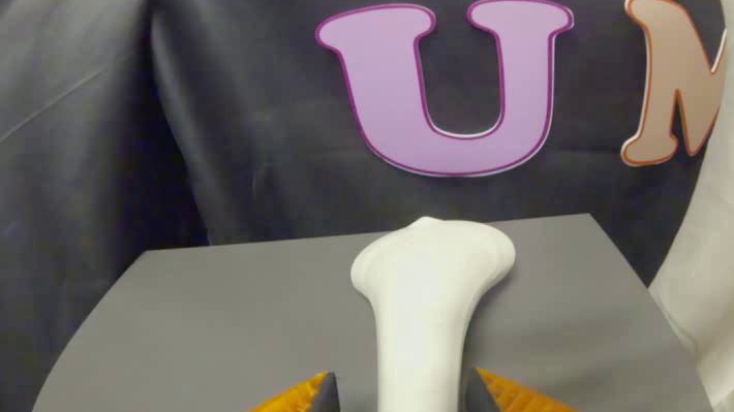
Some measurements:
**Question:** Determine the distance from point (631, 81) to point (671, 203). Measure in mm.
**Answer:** 252 mm

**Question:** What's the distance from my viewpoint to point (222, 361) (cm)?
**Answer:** 20.3 cm

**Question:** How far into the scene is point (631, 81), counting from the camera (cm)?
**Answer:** 31.7 cm

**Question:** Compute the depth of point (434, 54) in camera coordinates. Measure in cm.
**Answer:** 38.7 cm

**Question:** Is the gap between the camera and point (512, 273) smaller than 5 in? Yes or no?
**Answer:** No

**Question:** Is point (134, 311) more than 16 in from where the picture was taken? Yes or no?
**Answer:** No

